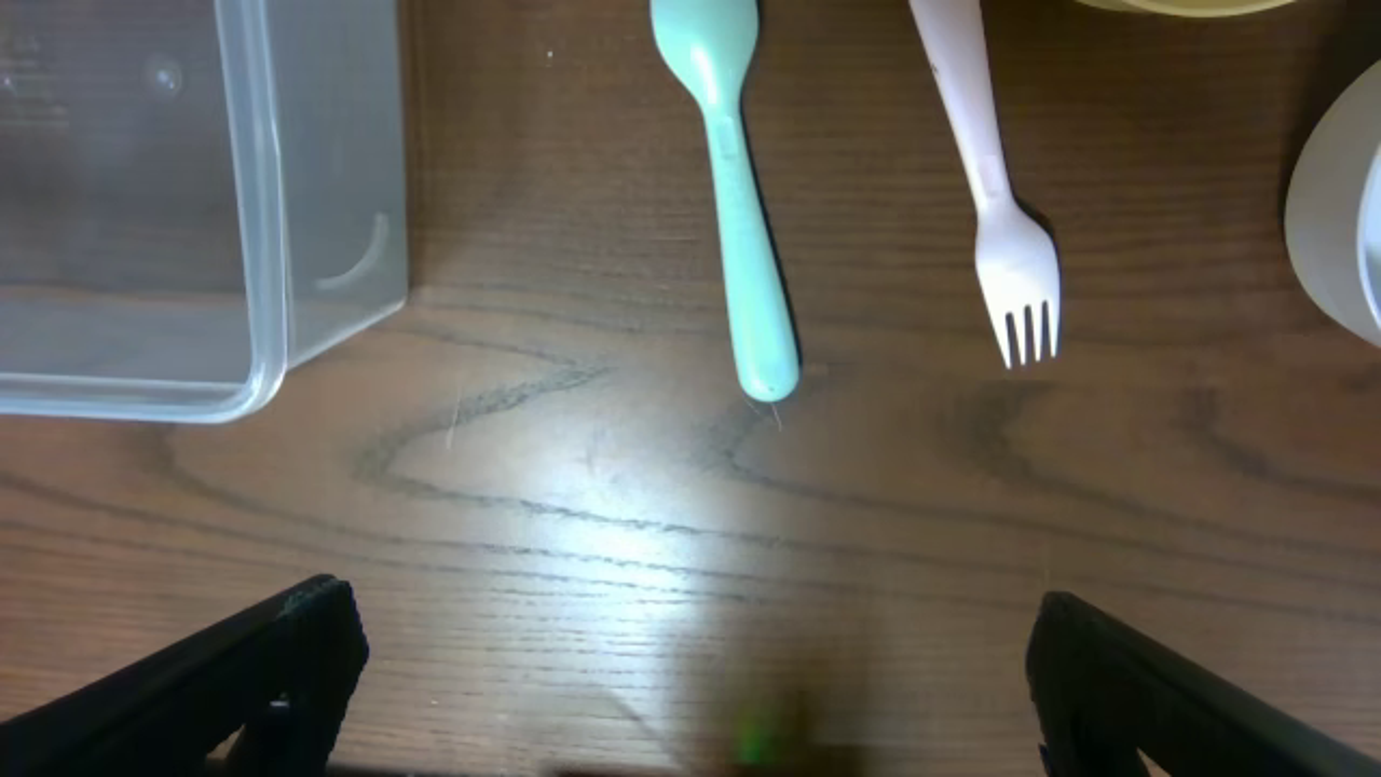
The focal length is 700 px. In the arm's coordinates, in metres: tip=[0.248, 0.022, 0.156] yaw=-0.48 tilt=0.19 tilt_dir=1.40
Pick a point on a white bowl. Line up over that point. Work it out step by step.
White bowl: pixel (1334, 184)
Spot straight below the gripper: (713, 369)
Offset right in the image ≈ 0.177 m
Offset up in the image ≈ 0.066 m
Image right, in the arm's axes = (cos(yaw), sin(yaw)) = (cos(-0.48), sin(-0.48)) = (0.887, -0.462)
Image up, in the arm's axes = (-sin(yaw), cos(yaw)) = (0.462, 0.887)
Move = offset right × image right + offset up × image up = 0.177 × (0.887, -0.462) + 0.066 × (0.462, 0.887) = (0.187, -0.023) m
New position = tip + move = (0.248, 0.022) + (0.187, -0.023) = (0.435, -0.001) m
Length of the move = √(0.187² + (-0.023)²) = 0.188 m
Already lined up (within 0.02 m)? 0.188 ≥ 0.02, so no
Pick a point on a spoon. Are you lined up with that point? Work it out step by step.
Spoon: pixel (769, 357)
Spot straight below the gripper: (713, 369)
Offset right in the image ≈ 0.020 m
Offset up in the image ≈ 0.006 m
Image right, in the arm's axes = (cos(yaw), sin(yaw)) = (cos(-0.48), sin(-0.48)) = (0.887, -0.462)
Image up, in the arm's axes = (-sin(yaw), cos(yaw)) = (0.462, 0.887)
Move = offset right × image right + offset up × image up = 0.020 × (0.887, -0.462) + 0.006 × (0.462, 0.887) = (0.021, -0.004) m
New position = tip + move = (0.248, 0.022) + (0.021, -0.004) = (0.269, 0.018) m
Length of the move = √(0.021² + (-0.004)²) = 0.021 m
Lined up (within 0.02 m)? 0.021 ≥ 0.02, so no
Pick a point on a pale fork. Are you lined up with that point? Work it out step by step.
Pale fork: pixel (1019, 262)
Spot straight below the gripper: (713, 369)
Offset right in the image ≈ 0.101 m
Offset up in the image ≈ 0.041 m
Image right, in the arm's axes = (cos(yaw), sin(yaw)) = (cos(-0.48), sin(-0.48)) = (0.887, -0.462)
Image up, in the arm's axes = (-sin(yaw), cos(yaw)) = (0.462, 0.887)
Move = offset right × image right + offset up × image up = 0.101 × (0.887, -0.462) + 0.041 × (0.462, 0.887) = (0.109, -0.010) m
New position = tip + move = (0.248, 0.022) + (0.109, -0.010) = (0.357, 0.012) m
Length of the move = √(0.109² + (-0.010)²) = 0.109 m
Lined up (within 0.02 m)? 0.109 ≥ 0.02, so no
